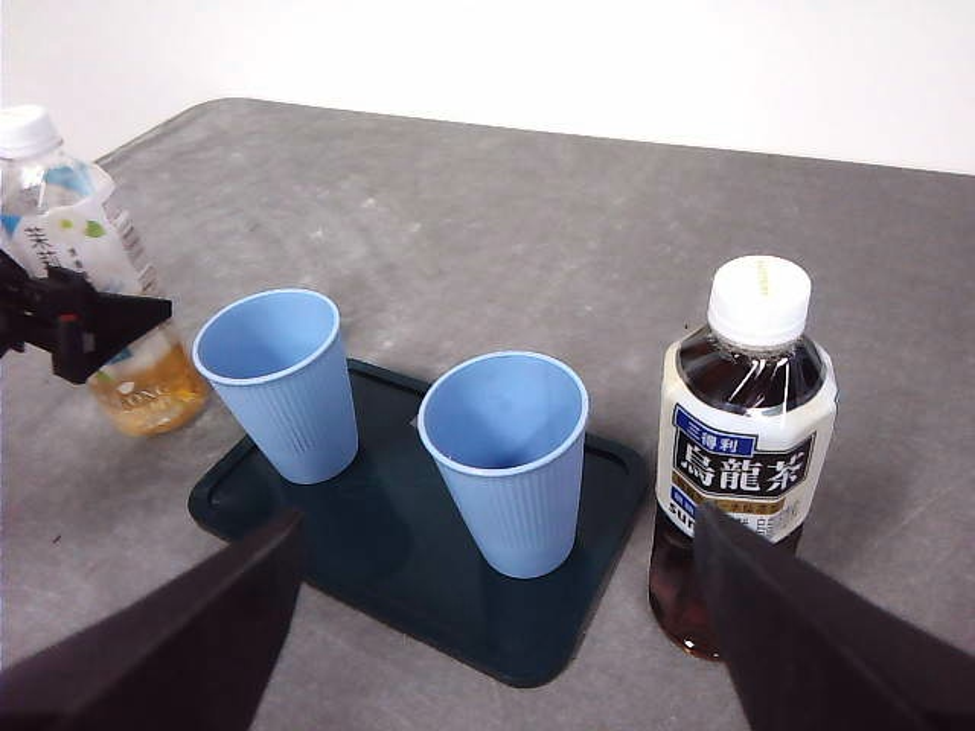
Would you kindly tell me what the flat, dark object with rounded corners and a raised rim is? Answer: A tray
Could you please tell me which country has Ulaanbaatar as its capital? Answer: Ulaanbaatar is the capital of Mongolia.
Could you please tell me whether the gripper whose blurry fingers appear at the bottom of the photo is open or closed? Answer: The gripper is open, with its two fingers spread wide apart.
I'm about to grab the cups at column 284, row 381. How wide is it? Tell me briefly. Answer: Roughly 3.0 in.
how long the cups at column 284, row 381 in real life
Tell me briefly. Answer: It's 4.8 in long.
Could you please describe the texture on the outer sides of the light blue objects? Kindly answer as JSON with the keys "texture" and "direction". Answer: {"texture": "fine ridges", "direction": "vertical"}
